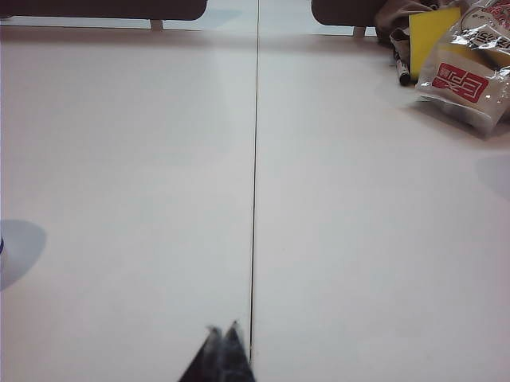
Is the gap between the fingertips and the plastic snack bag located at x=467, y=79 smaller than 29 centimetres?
no
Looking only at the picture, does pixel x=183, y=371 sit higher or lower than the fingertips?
lower
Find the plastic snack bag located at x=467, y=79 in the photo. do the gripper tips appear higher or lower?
lower
